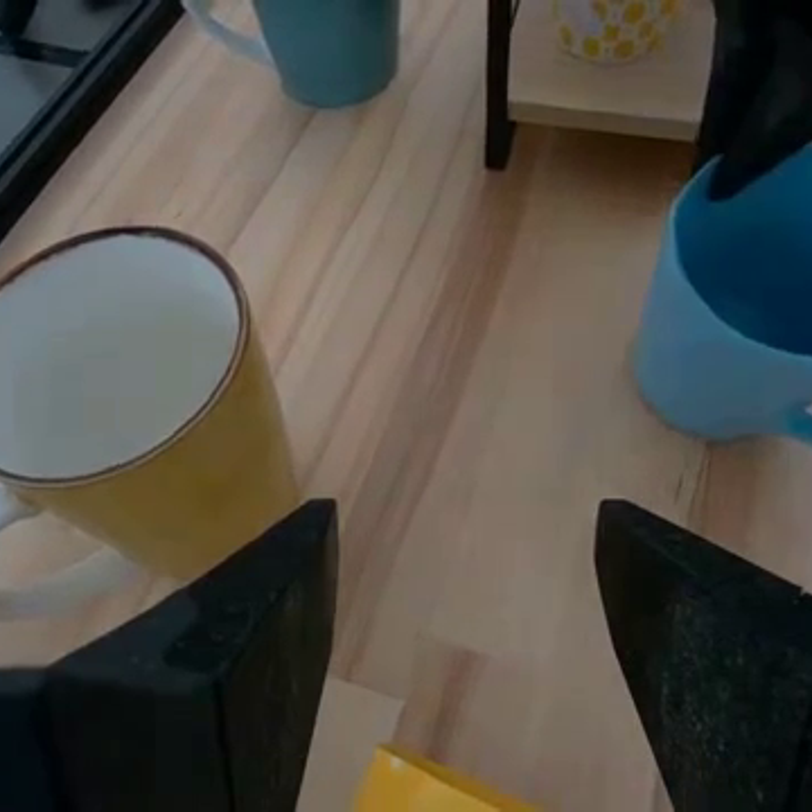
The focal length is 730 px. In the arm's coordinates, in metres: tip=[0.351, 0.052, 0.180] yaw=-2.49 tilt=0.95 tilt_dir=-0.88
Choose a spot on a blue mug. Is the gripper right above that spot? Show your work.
Blue mug: pixel (806, 294)
Spot straight below the gripper: (473, 759)
Offset right in the image ≈ 0.142 m
Offset up in the image ≈ 0.162 m
Image right, in the arm's axes = (cos(yaw), sin(yaw)) = (cos(-2.49), sin(-2.49)) = (-0.795, -0.606)
Image up, in the arm's axes = (-sin(yaw), cos(yaw)) = (0.606, -0.795)
Move = offset right × image right + offset up × image up = 0.142 × (-0.795, -0.606) + 0.162 × (0.606, -0.795) = (-0.015, -0.215) m
New position = tip + move = (0.351, 0.052) + (-0.015, -0.215) = (0.336, -0.163) m
Length of the move = √((-0.015)² + (-0.215)²) = 0.216 m
Lined up (within 0.02 m)? 0.216 ≥ 0.02, so no
